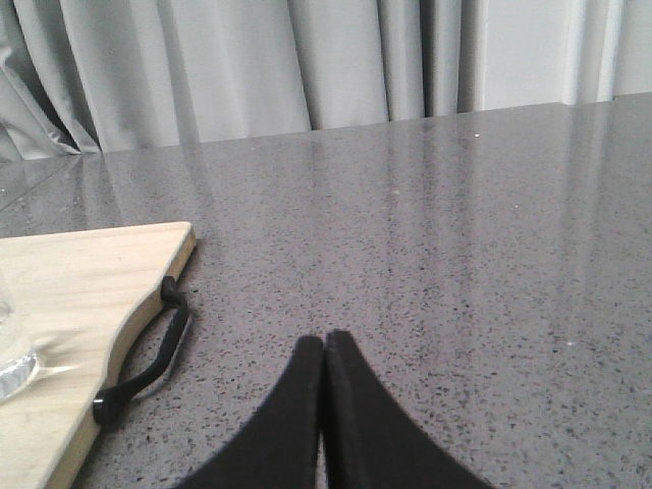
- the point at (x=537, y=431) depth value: 7.8 inches
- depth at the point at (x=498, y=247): 13.3 inches
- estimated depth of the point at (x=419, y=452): 2.7 inches
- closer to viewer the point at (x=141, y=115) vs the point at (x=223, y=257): the point at (x=223, y=257)
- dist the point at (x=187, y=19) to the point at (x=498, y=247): 21.0 inches
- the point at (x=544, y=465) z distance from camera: 7.2 inches
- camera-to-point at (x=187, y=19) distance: 26.2 inches
